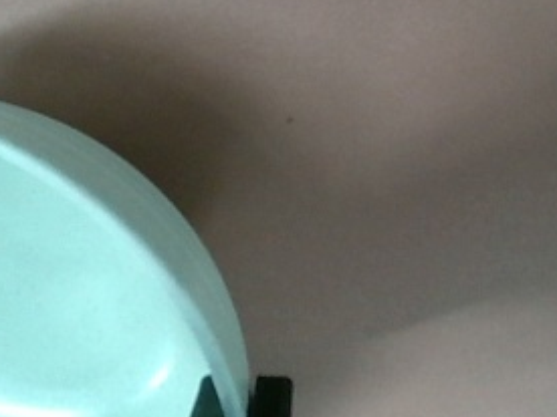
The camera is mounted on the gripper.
Prompt: how far is the point at (533, 87) from the point at (31, 226) in real life
Response: 11.9 centimeters

Prompt: What's the range from the camera to the point at (533, 87)?
Response: 16.9 centimeters

Prompt: what's the real distance the point at (37, 186) to the point at (170, 81)
Response: 3.8 centimeters

Prompt: what depth is the point at (426, 224) at
Response: 19.0 centimeters

Prompt: Checking: how far is the point at (404, 85) from the point at (336, 339)?
Response: 7.4 centimeters

Prompt: Give me the depth of the point at (37, 186).
Response: 17.8 centimeters

Prompt: Does the point at (336, 339) sit beyond the 10 centimeters mark from the camera? Reply YES or NO.
Response: YES

Prompt: How far away does the point at (404, 85) sit from the point where this was shot?
Response: 17.3 centimeters

